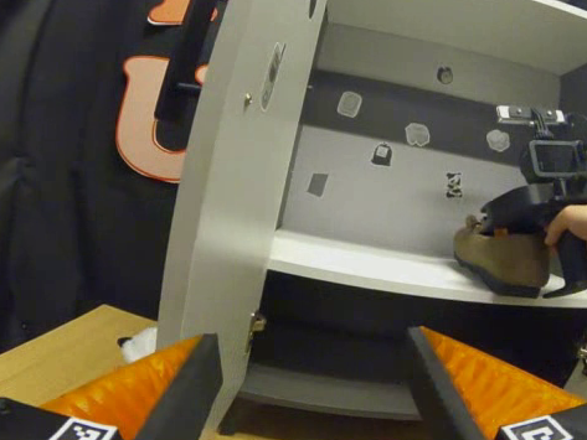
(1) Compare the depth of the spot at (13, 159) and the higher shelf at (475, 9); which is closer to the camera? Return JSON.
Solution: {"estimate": "higher shelf at (475, 9)"}
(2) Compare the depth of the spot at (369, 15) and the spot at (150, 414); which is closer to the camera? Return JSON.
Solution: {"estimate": "spot at (150, 414)"}
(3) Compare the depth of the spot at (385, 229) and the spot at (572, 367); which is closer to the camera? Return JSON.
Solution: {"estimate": "spot at (572, 367)"}
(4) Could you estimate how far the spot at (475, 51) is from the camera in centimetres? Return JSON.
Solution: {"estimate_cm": 62}
